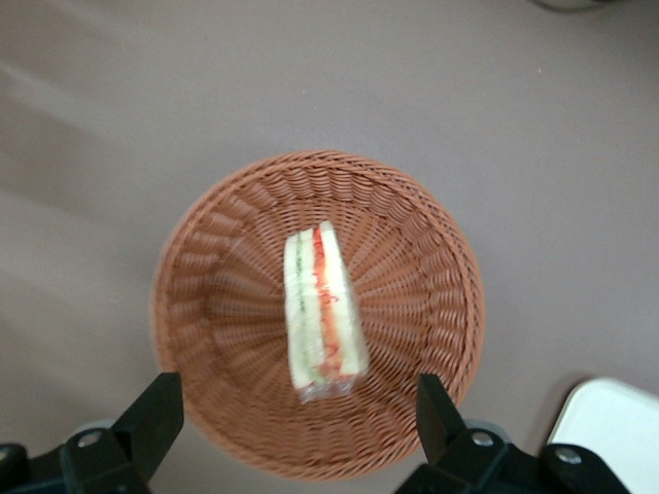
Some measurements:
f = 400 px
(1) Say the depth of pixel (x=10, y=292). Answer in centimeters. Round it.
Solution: Pixel (x=10, y=292) sits about 41 centimeters away.
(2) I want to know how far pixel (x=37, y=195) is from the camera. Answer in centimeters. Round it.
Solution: It's roughly 40 centimeters from the lens.
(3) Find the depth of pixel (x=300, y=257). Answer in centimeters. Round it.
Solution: That's 33 centimeters.
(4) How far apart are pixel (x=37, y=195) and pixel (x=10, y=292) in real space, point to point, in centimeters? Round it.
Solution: Best guess: 10 centimeters.
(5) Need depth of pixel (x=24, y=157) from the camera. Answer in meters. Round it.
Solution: Somewhere near 0.40 meters.
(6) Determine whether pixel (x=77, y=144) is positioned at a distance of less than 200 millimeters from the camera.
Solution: No
